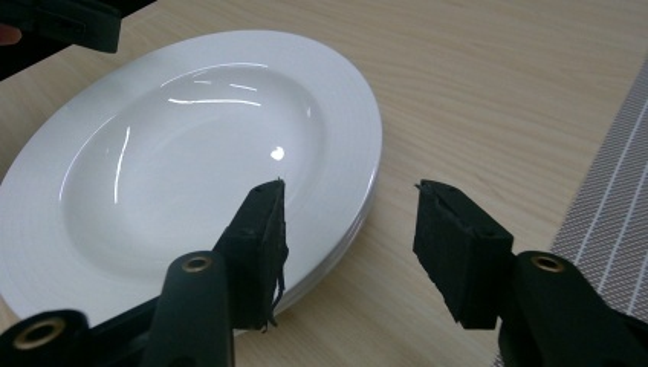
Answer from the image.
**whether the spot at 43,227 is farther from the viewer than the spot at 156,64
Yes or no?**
no

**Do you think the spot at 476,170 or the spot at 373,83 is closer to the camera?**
the spot at 476,170

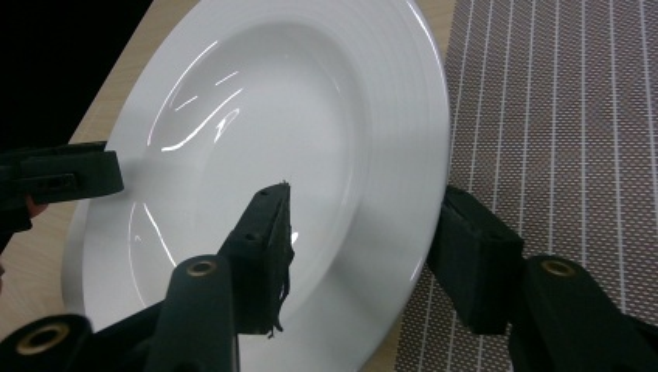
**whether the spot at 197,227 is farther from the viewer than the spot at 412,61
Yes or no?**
yes

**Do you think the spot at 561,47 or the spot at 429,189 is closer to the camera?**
the spot at 429,189

